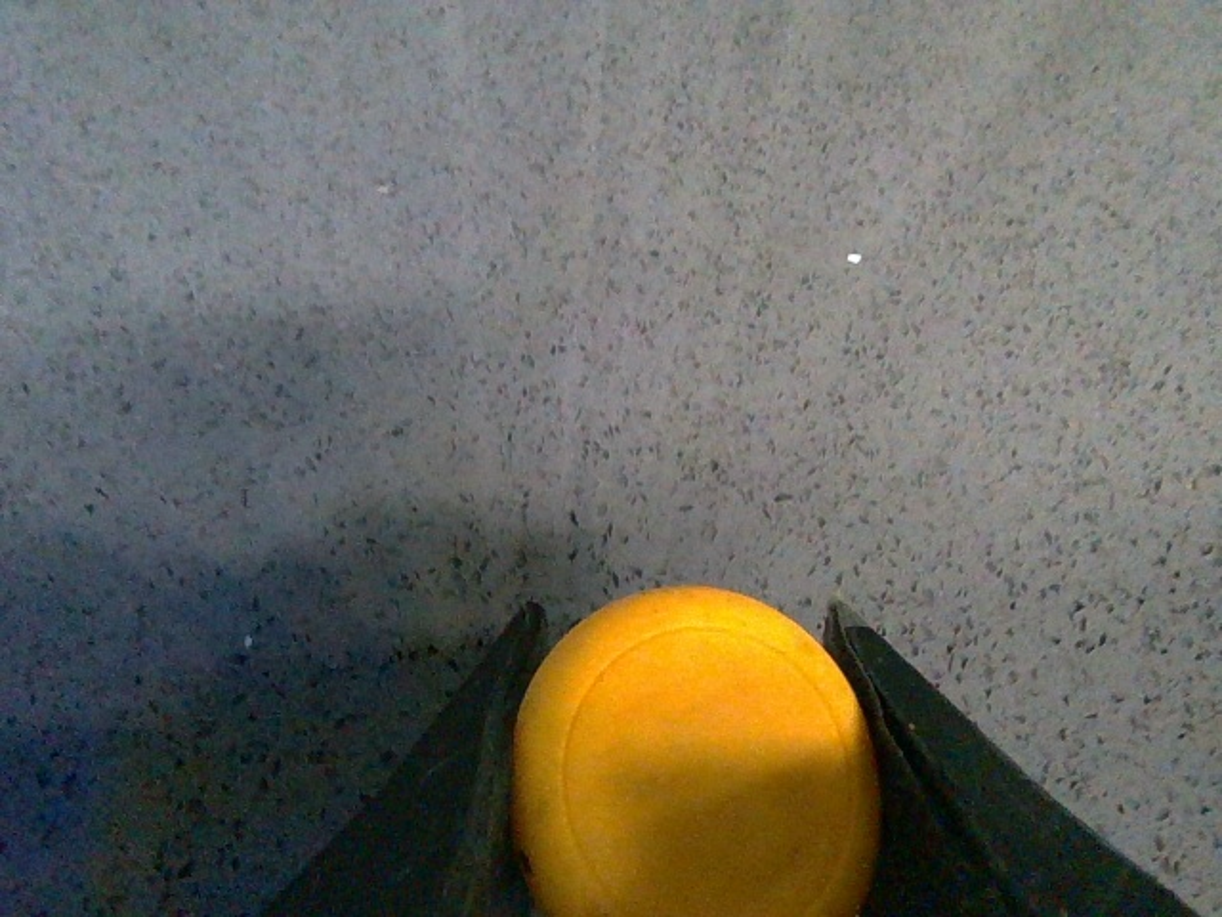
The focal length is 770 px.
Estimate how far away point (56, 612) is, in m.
0.14
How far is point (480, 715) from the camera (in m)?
0.08
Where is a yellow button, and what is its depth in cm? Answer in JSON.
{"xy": [697, 778], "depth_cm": 7.4}
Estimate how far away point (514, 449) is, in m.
0.16
